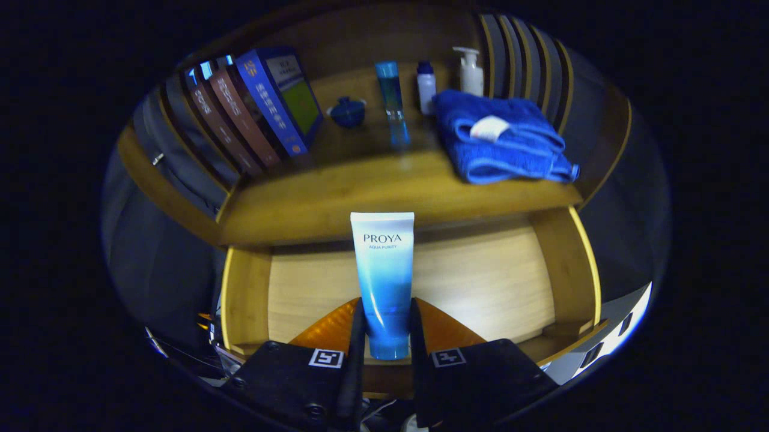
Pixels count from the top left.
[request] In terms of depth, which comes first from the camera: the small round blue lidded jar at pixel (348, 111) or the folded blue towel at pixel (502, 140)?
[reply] the folded blue towel
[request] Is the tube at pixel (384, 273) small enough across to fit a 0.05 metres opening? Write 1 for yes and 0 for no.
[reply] 1
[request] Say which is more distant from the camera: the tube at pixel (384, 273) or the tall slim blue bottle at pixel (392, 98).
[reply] the tall slim blue bottle
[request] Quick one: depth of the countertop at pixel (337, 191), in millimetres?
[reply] about 239 millimetres
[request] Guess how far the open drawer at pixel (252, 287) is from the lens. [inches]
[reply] about 9.9 inches
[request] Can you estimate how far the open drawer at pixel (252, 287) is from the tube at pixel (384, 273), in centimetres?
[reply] about 27.2 centimetres
